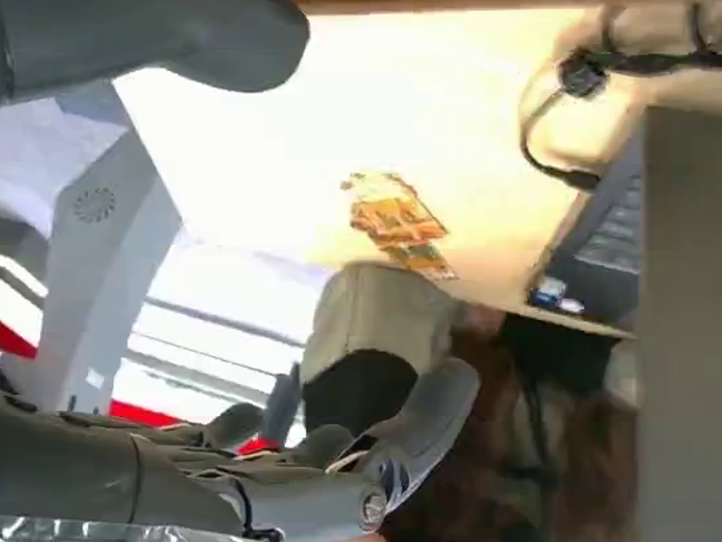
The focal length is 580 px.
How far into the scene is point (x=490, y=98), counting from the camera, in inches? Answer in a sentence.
The estimated depth of point (x=490, y=98) from the camera is 14.1 in.
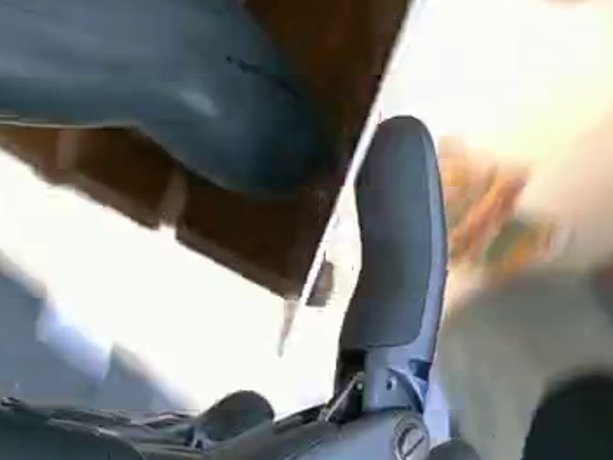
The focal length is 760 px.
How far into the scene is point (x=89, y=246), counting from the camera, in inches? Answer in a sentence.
The estimated depth of point (x=89, y=246) from the camera is 16.1 in.
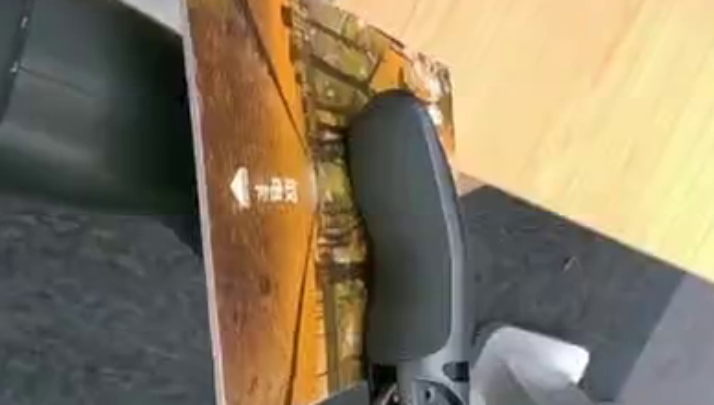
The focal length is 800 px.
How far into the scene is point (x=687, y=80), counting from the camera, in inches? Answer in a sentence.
The estimated depth of point (x=687, y=80) from the camera is 14.8 in.
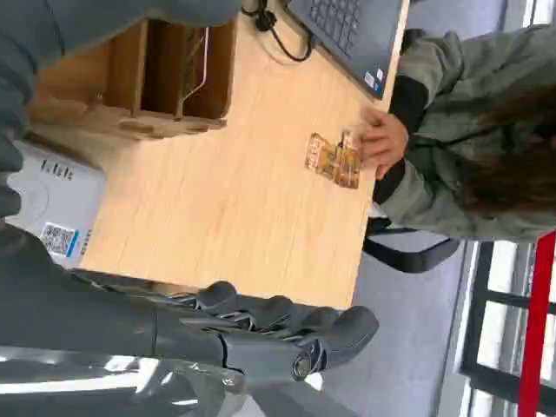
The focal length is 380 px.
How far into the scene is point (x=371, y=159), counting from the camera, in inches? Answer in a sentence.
The estimated depth of point (x=371, y=159) from the camera is 25.0 in.
